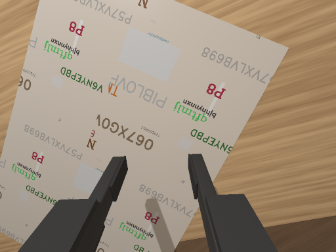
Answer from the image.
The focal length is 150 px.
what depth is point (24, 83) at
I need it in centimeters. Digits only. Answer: 14.8
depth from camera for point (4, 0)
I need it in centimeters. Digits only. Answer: 13.9
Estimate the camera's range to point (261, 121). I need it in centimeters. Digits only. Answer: 12.2
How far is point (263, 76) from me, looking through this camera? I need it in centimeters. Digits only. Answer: 11.7
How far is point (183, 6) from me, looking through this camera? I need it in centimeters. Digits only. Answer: 11.9
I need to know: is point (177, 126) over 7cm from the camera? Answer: Yep
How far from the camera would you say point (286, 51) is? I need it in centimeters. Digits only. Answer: 11.3
